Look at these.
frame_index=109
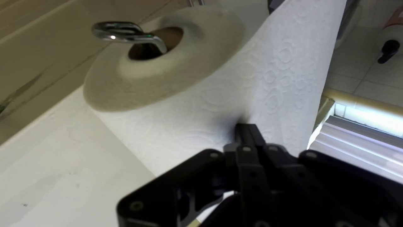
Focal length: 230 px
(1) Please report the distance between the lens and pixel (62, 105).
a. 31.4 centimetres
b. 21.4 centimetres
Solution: b.
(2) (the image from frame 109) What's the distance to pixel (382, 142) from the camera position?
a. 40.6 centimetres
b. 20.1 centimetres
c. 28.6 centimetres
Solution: a.
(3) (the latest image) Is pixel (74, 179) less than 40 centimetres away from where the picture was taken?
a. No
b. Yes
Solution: b.
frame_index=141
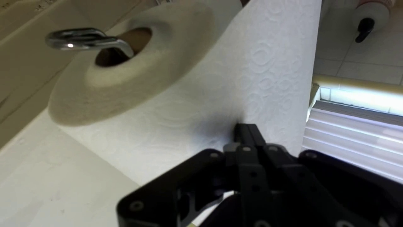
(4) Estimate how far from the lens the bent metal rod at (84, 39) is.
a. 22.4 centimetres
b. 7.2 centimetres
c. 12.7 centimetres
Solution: c.
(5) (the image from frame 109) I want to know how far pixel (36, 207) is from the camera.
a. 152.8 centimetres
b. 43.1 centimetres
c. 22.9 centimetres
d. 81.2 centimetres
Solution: c.
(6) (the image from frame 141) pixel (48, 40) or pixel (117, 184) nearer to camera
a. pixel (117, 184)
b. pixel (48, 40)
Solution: b.
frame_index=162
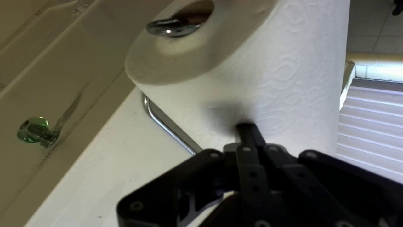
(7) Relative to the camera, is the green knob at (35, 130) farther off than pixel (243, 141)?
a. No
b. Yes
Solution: b.
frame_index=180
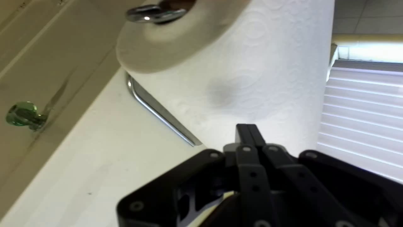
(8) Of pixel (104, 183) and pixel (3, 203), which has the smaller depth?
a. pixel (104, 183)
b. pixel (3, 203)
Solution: b.
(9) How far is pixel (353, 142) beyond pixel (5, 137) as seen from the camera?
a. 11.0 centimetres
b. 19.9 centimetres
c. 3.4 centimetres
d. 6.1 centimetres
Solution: a.
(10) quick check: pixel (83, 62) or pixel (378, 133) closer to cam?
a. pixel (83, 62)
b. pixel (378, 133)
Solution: a.
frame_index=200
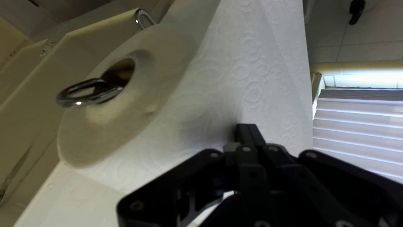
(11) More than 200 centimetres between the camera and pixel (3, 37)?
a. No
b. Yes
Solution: a.
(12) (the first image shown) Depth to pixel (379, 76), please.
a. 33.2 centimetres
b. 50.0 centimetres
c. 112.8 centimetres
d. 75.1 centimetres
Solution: b.
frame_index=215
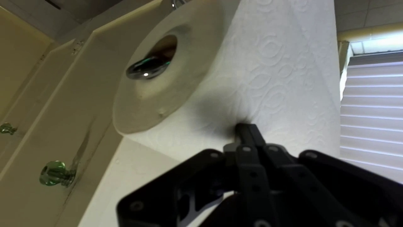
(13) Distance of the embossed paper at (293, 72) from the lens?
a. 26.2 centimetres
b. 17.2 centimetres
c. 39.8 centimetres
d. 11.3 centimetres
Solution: b.
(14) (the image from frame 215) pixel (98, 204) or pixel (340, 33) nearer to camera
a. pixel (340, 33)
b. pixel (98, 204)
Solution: b.
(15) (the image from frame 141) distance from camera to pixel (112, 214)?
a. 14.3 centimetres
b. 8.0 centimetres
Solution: b.
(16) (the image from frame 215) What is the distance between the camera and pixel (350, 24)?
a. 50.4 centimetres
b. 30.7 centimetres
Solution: a.
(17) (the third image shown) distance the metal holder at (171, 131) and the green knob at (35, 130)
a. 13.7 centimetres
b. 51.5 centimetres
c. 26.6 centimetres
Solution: a.
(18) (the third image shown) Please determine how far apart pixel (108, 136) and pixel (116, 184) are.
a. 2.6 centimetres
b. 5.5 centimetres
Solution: b.
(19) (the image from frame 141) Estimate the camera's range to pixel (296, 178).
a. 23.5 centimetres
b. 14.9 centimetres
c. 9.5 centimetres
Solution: c.
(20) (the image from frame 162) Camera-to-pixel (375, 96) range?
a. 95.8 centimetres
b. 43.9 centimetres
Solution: b.
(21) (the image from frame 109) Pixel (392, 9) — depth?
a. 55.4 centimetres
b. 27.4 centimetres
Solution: a.
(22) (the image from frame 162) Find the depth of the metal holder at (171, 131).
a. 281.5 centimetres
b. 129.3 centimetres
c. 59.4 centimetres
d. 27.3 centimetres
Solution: d.
